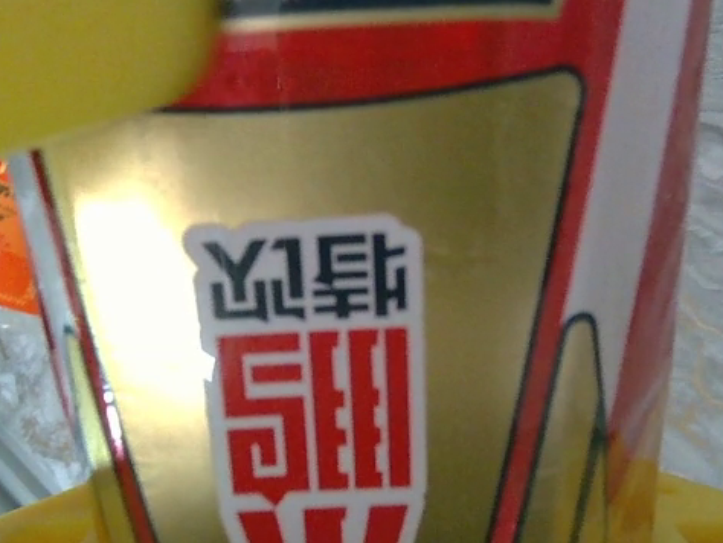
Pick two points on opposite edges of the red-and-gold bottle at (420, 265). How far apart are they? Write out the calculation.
Actual span ≈ 5.9 cm
Opposite edges: (38, 265), (676, 265)
Span in the image = 676 - 38 = 638 px
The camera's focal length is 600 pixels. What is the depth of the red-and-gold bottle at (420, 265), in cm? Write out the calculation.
Distance = focal length · actual span / span in the image = 600 · 5.9 / 638 = 5.5 cm
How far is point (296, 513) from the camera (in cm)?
5.5
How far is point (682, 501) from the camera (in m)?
0.075
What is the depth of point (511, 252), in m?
0.052
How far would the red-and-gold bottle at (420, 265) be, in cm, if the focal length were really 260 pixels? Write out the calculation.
Distance = focal length · actual span / span in the image = 260 · 5.9 / 638 = 2.4 cm
